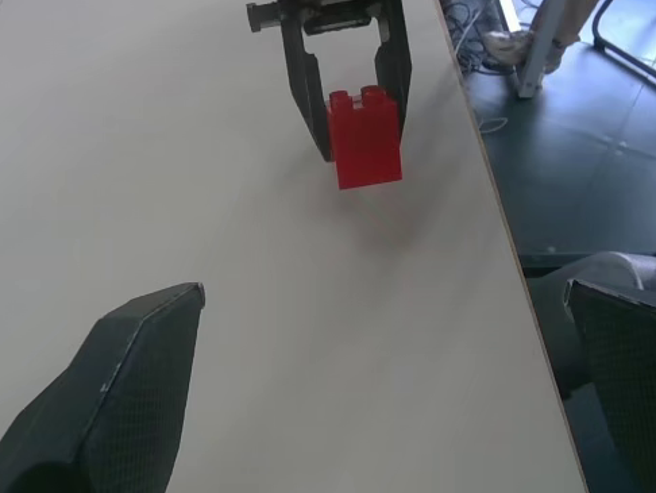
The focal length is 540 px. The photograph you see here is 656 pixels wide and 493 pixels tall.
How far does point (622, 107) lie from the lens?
1.250 meters

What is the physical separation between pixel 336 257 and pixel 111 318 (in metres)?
0.203

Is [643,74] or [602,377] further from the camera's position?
[643,74]

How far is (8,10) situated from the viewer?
48.0 centimetres

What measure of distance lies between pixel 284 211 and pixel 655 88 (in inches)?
52.66

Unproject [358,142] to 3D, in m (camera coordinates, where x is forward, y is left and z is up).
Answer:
(0.261, -0.015, 0.051)

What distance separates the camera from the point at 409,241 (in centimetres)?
28.0

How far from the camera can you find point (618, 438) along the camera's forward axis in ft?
0.275

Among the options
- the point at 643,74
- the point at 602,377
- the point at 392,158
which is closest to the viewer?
the point at 602,377

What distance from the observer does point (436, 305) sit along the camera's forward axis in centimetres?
25.5

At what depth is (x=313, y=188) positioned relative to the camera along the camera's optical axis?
0.307m

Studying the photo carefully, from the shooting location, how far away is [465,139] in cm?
32.6

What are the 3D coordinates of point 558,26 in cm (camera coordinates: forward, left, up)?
(115.9, -50.0, 47.9)

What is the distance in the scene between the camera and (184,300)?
8.9 centimetres

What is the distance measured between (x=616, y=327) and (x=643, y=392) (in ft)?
0.037

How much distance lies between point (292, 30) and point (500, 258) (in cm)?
15.5

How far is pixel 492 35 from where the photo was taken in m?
1.287

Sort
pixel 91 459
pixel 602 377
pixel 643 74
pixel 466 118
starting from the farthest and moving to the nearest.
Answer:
pixel 643 74, pixel 466 118, pixel 602 377, pixel 91 459

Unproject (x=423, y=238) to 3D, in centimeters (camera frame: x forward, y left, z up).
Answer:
(28.0, -5.0, 0.4)

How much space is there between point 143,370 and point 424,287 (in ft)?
0.672

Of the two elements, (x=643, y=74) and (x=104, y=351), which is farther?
(x=643, y=74)
